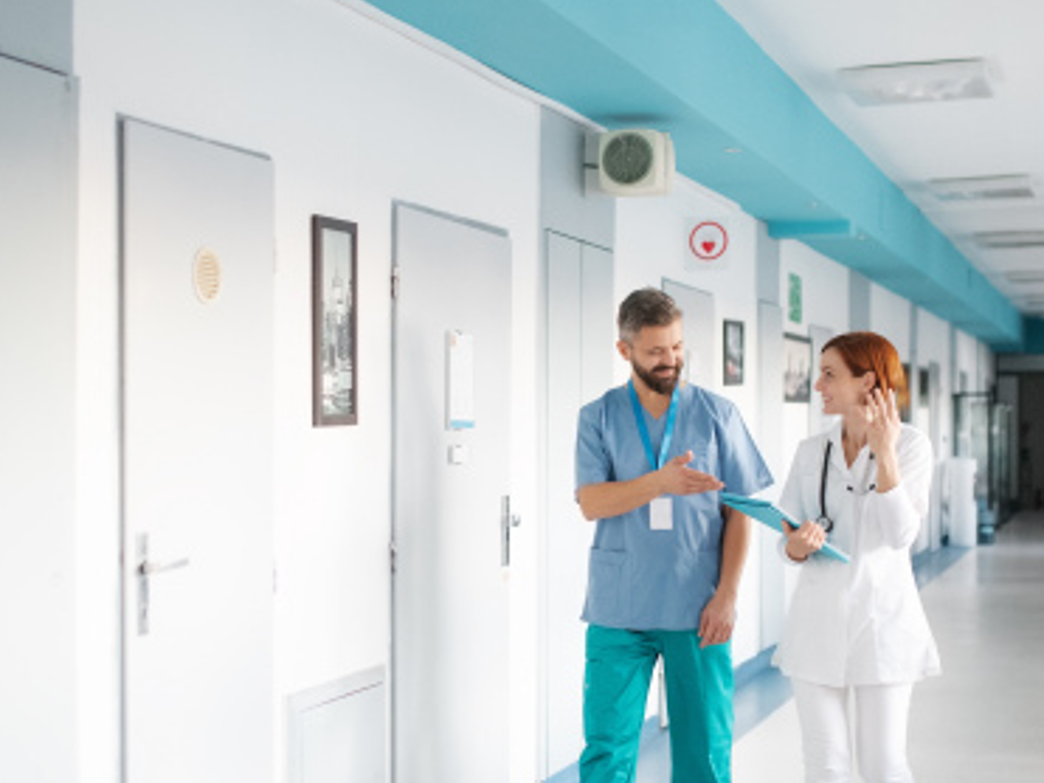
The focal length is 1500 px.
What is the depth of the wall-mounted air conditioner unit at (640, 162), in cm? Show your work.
Endpoints: (596, 163), (674, 163)
Physical span ≈ 29.9 cm
Apparent span = 674 - 596 = 78 px
Distance = focal length * physical span / apparent span = 1500 * 29.9 / 78 = 575.0 cm
